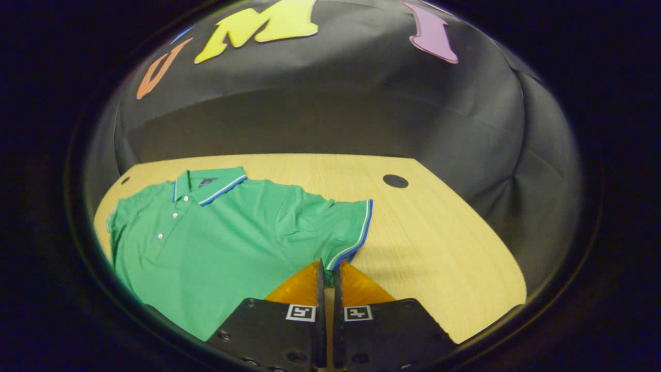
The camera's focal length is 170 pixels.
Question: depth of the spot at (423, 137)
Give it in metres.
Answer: The camera is 0.388 m from the spot at (423, 137).

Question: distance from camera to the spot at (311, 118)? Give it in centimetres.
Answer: 34.1 cm from the camera.

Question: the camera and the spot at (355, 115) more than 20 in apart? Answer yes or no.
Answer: No.

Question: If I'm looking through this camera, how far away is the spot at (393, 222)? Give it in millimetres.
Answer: Somewhere near 220 mm.

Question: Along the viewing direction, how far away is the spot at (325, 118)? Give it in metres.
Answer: It's about 0.345 m away.

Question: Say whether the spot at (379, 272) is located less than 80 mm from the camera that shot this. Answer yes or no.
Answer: No.

